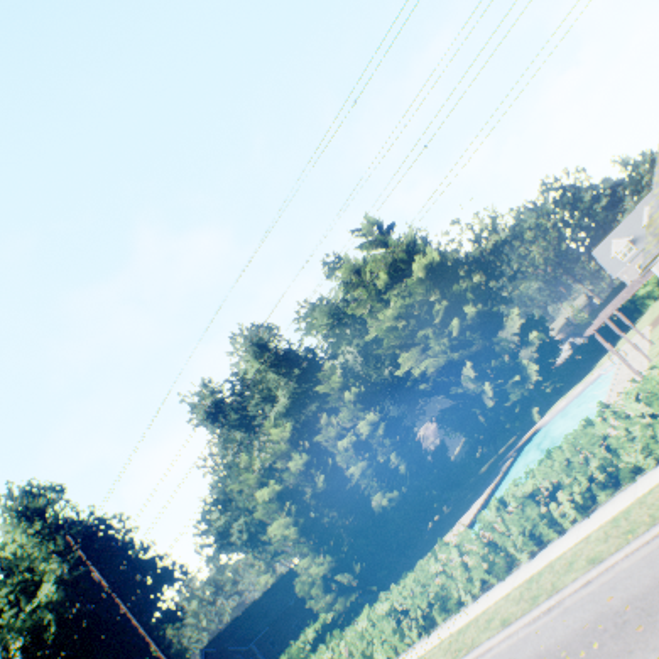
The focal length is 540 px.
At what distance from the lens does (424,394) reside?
5102 cm

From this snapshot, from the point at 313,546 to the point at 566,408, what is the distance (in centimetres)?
2161

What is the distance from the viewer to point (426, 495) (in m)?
42.9

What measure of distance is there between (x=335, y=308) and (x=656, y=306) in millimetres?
41139

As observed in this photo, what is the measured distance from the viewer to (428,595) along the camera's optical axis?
16.4 m

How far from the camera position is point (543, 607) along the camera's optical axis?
1028 centimetres

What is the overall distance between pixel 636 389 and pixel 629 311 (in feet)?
137

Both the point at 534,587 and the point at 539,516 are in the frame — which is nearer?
the point at 534,587

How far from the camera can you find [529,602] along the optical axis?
11016mm

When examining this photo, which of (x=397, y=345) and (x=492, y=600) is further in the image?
(x=397, y=345)

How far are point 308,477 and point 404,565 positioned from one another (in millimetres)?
9185

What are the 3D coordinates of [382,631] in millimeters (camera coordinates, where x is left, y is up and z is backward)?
(-1883, -10318, -17490)

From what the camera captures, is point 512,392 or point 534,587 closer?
point 534,587

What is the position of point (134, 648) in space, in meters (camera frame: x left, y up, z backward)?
(13.51, -22.60, -38.10)

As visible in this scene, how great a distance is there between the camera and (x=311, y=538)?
33499 mm

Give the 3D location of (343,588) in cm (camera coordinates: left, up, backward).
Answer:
(-101, -1567, -3134)

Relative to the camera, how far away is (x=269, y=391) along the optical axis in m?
53.8

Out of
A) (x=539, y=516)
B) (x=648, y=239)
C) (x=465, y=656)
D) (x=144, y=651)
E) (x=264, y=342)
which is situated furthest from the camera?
(x=264, y=342)

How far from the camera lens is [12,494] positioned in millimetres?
36620

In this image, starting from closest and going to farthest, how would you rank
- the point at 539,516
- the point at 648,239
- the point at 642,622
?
the point at 642,622 < the point at 539,516 < the point at 648,239

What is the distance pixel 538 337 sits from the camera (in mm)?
43818

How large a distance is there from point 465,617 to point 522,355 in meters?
34.3

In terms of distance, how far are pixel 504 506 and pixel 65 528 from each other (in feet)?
114
